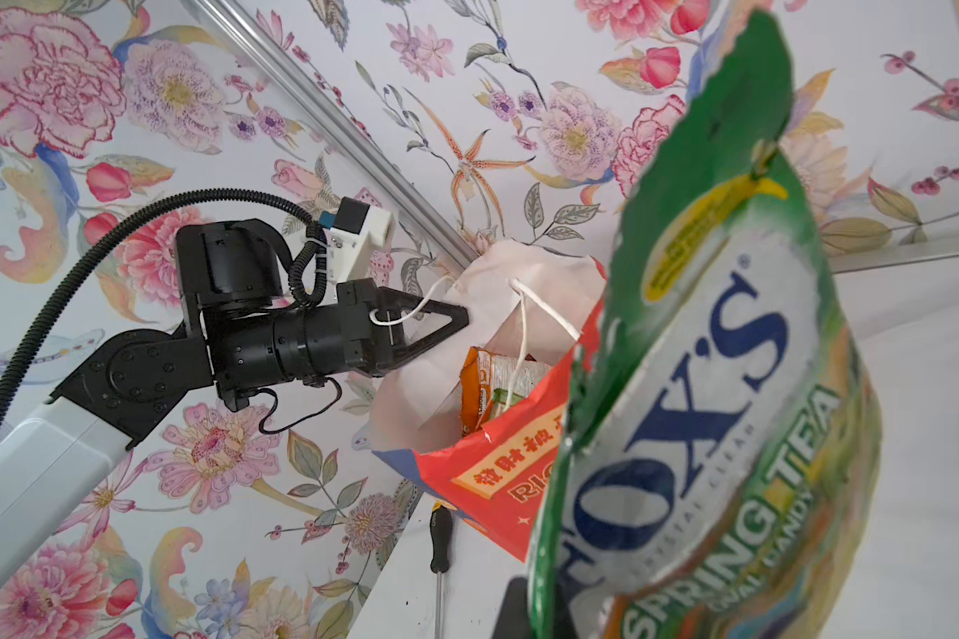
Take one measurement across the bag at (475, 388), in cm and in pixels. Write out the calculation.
True size ~ 20.9 cm
Edges: (443, 502), (517, 243)
Apparent size = sqrt((517 - 443)**2 + (502 - 243)**2) = 269 px
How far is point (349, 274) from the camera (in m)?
0.40
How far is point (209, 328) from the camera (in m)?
0.37
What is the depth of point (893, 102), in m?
0.40
